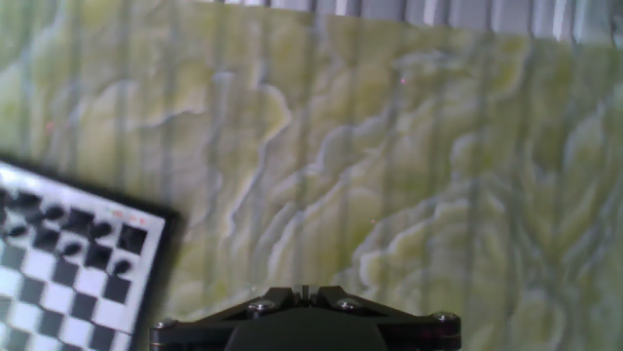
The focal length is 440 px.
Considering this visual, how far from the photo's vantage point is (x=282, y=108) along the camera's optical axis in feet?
1.280

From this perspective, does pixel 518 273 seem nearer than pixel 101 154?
No

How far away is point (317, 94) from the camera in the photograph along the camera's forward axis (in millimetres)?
391

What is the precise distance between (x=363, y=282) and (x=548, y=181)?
0.195m

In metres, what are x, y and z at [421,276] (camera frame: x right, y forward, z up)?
(0.099, 0.410, -0.098)

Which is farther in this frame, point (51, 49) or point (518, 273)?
point (518, 273)

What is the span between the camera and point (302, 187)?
0.397 m

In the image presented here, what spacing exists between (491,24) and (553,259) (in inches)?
8.87

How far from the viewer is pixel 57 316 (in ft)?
1.240

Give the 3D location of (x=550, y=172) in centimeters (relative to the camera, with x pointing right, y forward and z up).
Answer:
(21.9, 40.9, -0.1)

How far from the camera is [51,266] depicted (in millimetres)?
374

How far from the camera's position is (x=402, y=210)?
1.324 ft

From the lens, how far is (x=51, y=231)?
37.0 cm

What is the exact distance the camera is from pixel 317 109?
392 millimetres

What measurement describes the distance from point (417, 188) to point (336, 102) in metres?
0.108

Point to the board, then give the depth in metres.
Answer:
(74,263), 0.375 metres

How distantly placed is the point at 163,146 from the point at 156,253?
9.3 centimetres
